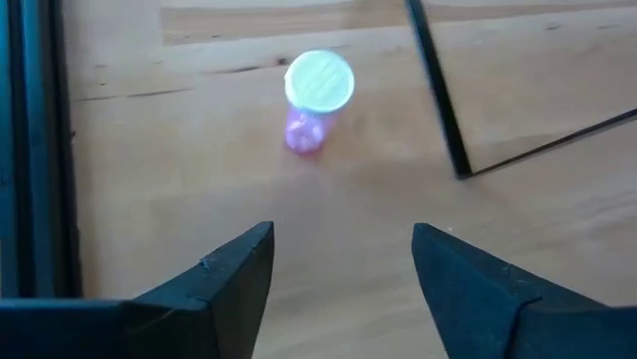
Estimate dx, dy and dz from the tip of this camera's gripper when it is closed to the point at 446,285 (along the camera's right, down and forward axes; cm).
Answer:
(2.3, 0.8, -2.6)

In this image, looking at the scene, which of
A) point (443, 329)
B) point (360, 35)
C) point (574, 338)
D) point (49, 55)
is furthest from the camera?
point (360, 35)

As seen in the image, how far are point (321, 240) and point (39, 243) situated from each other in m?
0.129

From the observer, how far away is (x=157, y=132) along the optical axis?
0.170m

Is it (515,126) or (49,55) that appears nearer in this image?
(49,55)

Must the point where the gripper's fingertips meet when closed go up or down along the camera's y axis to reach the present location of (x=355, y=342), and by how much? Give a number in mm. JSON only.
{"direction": "down", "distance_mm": 62}

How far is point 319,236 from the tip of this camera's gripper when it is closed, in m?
0.063

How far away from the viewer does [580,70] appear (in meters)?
0.223

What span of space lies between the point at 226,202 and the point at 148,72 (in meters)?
0.085

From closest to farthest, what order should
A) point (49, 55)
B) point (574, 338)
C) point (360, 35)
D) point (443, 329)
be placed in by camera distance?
point (574, 338)
point (443, 329)
point (49, 55)
point (360, 35)

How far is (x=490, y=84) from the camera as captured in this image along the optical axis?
209 mm

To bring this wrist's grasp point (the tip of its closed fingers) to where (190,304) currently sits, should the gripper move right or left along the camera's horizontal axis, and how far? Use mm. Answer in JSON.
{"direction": "left", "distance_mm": 33}

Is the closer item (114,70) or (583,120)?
(114,70)

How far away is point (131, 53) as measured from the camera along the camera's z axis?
17.8 centimetres

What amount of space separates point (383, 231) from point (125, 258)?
131mm

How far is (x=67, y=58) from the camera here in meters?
0.171

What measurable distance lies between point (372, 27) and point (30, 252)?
0.708 ft

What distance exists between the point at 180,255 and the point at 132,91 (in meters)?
0.093

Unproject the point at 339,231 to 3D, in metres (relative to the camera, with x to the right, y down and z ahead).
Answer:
(0.010, 0.027, 0.174)

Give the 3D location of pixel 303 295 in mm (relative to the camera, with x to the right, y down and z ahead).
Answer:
(-9, 58, 164)

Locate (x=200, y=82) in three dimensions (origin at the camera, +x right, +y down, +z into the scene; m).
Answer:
(-0.067, -0.056, 0.180)

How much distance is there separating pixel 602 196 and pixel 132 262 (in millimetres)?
277

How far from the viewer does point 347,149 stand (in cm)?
18.4

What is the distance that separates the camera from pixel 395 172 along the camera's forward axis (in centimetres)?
18.6

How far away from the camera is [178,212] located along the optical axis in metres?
0.164

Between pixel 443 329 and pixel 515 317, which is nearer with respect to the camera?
pixel 515 317

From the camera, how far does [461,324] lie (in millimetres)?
78
